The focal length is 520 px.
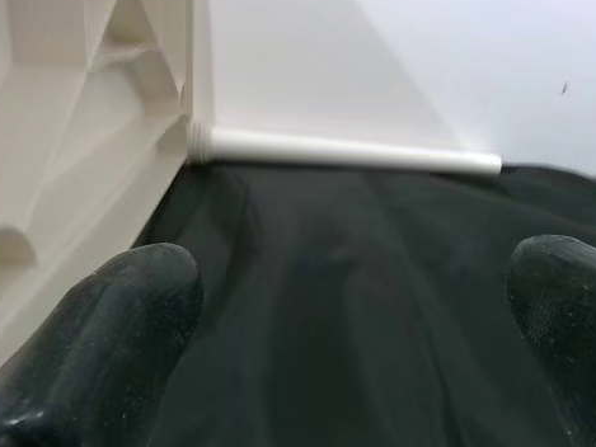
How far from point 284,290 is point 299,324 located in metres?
0.04

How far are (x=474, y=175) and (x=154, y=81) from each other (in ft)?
1.26

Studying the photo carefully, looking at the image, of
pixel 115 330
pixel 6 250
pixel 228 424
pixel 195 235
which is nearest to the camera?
pixel 115 330

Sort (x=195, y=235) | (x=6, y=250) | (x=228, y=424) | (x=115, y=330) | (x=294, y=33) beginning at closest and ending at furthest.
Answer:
1. (x=115, y=330)
2. (x=6, y=250)
3. (x=228, y=424)
4. (x=195, y=235)
5. (x=294, y=33)

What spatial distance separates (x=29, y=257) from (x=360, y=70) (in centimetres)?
48.8

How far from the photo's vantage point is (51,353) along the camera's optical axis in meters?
0.06

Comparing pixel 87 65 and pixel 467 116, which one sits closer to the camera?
pixel 87 65

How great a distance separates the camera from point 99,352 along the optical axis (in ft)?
0.21

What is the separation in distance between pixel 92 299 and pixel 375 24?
0.58 m

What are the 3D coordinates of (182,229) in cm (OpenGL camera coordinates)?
(-9.3, -0.5, -42.0)

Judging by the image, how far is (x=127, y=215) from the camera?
0.32 meters

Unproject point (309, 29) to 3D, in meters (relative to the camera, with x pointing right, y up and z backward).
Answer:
(0.013, 0.217, -0.585)

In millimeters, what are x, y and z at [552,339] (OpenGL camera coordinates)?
(42, -19, -84)

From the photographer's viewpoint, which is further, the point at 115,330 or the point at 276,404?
the point at 276,404

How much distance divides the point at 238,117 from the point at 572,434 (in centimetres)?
56.0

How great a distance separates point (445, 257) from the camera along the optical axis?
40.8 centimetres

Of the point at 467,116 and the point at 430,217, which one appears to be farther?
the point at 467,116

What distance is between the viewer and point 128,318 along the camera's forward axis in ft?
0.23

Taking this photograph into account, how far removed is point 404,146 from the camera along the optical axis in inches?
24.77

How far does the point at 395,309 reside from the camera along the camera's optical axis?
0.33m

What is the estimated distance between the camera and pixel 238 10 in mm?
572

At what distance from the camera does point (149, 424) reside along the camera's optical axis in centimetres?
7.7

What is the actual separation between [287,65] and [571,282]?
21.71 inches
